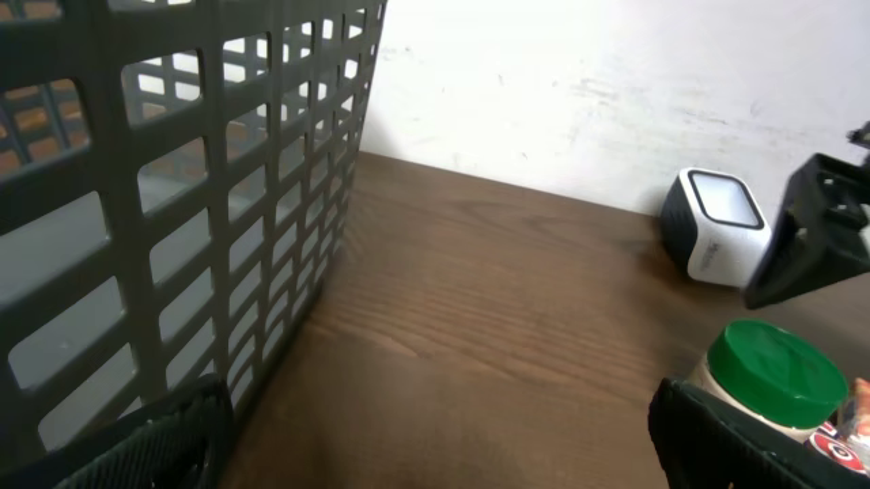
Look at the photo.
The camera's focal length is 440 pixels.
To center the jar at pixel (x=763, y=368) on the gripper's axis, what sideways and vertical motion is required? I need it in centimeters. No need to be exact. It's 19 cm to the right and 10 cm down.
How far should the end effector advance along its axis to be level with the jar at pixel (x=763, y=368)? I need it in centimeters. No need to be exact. Around 12 cm to go.
